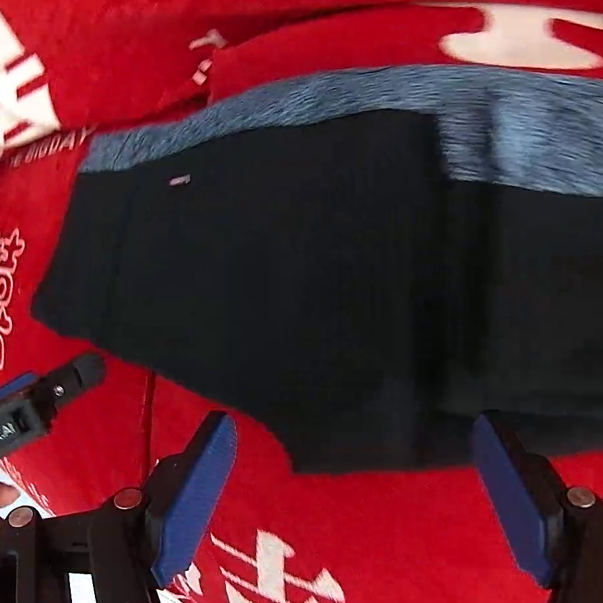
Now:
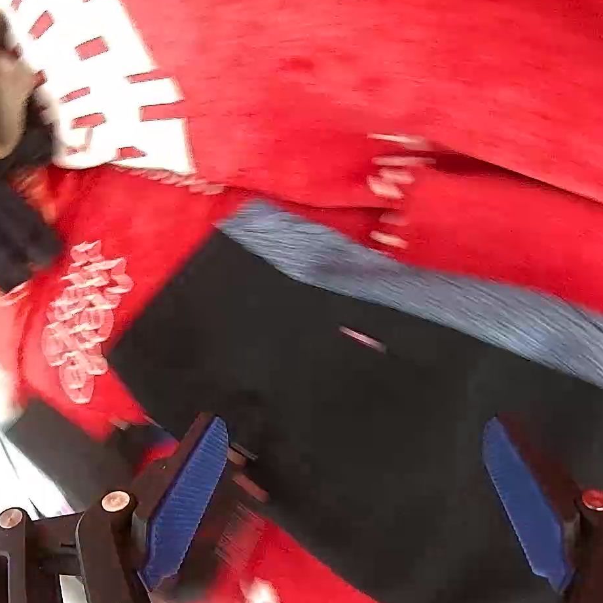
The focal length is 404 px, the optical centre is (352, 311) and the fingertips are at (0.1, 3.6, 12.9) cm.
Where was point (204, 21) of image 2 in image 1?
out of view
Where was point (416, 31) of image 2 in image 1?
out of view
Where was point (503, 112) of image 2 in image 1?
out of view
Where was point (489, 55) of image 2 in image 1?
out of view
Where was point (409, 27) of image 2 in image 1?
out of view
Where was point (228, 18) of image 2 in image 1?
out of view
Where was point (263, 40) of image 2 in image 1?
out of view
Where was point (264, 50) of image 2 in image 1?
[91, 1]
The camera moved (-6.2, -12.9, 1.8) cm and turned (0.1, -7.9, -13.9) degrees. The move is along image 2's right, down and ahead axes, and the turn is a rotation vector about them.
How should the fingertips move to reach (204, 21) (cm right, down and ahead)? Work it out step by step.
Match in image 1: out of view, so can't triangulate
Depth ≈ 18.9 cm
Right of the camera ≈ -9.1 cm
Down from the camera ≈ -17.9 cm
From the fingertips = (right, down, depth) − fingertips = (-9.1, -17.9, 18.9) − (0.1, 3.6, 12.9) = (-9.2, -21.5, 6.0) cm
Between the fingers? no
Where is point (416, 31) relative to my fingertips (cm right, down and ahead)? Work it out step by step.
Match in image 1: out of view, so can't triangulate
Depth ≈ 15.1 cm
Right of the camera ≈ 2.9 cm
Down from the camera ≈ -12.8 cm
From the fingertips = (right, down, depth) − fingertips = (2.9, -12.8, 15.1) − (0.1, 3.6, 12.9) = (2.8, -16.4, 2.2) cm
Between the fingers? no
